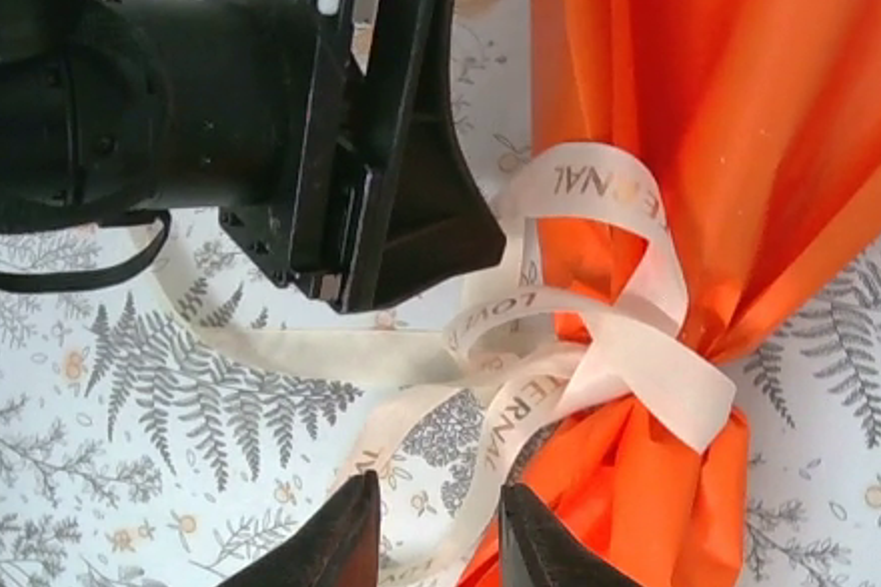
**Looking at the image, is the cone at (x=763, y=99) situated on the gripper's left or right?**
right

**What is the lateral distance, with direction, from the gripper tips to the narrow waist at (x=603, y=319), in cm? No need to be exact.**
right by 5 cm

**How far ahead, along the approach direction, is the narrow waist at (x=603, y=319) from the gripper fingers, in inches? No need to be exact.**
4 in

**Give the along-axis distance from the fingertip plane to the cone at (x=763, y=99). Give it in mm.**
133 mm

